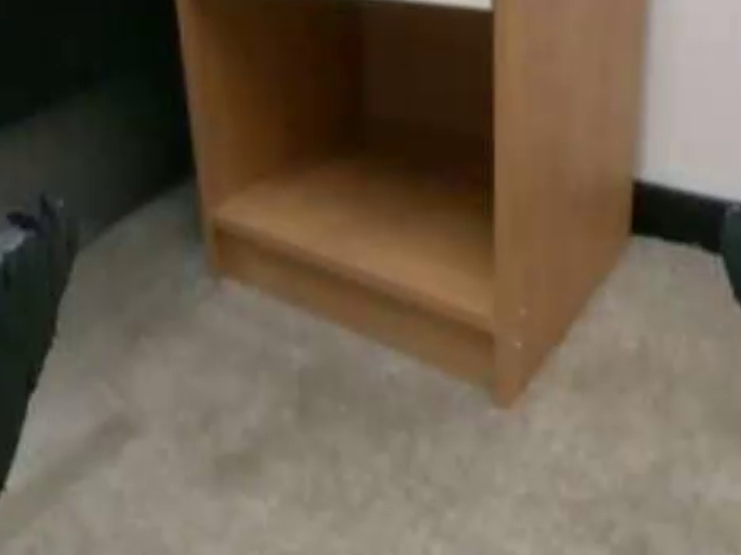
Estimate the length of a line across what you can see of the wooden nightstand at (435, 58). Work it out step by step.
Real size ~ 49.0 cm
Endpoints: (187, 89), (641, 34)
Size in the image = sqrt((641 - 187)**2 + (89 - 34)**2) = 457 px
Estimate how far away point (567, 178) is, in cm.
73.5
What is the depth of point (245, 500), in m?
0.649
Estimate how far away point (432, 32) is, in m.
1.021
